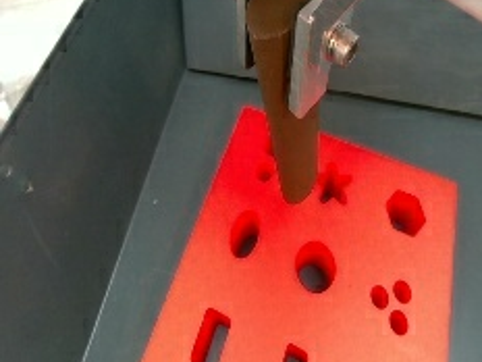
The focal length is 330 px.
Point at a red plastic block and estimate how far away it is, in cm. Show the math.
Pixel: (341, 294)
Edges: (188, 250), (447, 339)
Apparent span = sqrt((447 - 188)^2 + (339 - 250)^2) = 274 px
Physical span ≈ 22.7 cm
Depth = focal length * physical span / apparent span = 330 * 22.7 / 274 = 27.3 cm
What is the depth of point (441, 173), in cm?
37.6
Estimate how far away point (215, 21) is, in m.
0.448
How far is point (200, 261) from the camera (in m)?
0.302
